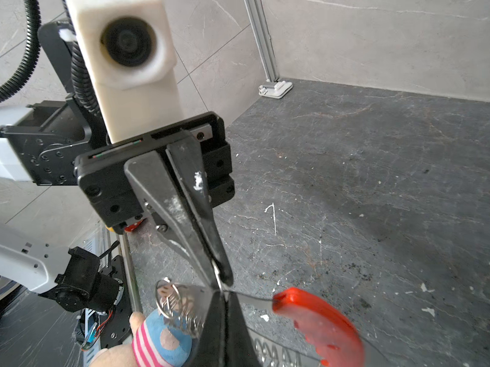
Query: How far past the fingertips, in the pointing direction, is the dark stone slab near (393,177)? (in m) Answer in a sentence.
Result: In the pointing direction, the distance still to close between the jaws and the dark stone slab near (393,177) is 0.252 m.
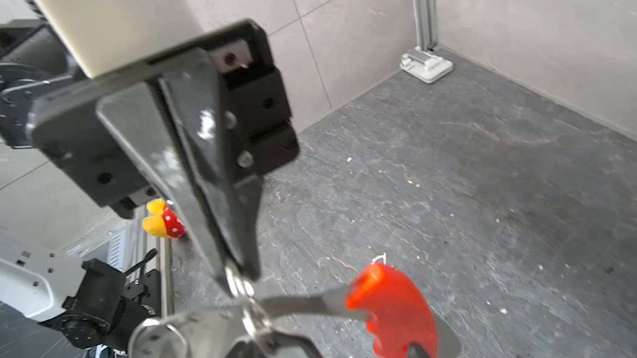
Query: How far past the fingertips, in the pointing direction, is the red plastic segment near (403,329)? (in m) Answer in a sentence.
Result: In the pointing direction, the distance still to close between the jaws and the red plastic segment near (403,329) is 0.021 m.
